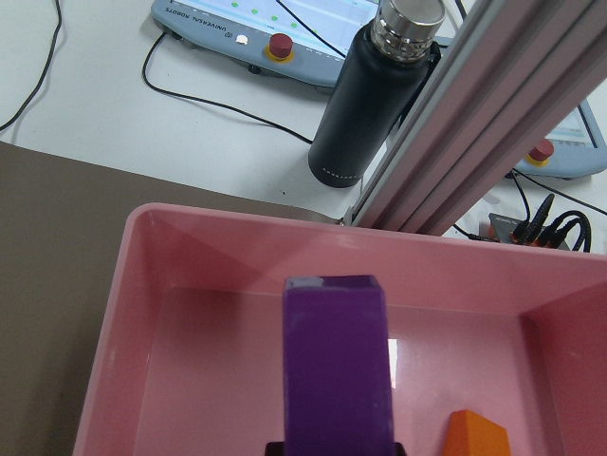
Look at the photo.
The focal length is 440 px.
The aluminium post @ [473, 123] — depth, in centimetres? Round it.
22
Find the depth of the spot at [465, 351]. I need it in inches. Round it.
13
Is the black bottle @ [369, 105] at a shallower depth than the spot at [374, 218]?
nope
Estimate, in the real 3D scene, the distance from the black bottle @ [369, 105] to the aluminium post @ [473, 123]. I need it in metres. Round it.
0.19
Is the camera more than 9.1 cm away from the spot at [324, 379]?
yep
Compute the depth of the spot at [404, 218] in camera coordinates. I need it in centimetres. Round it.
31
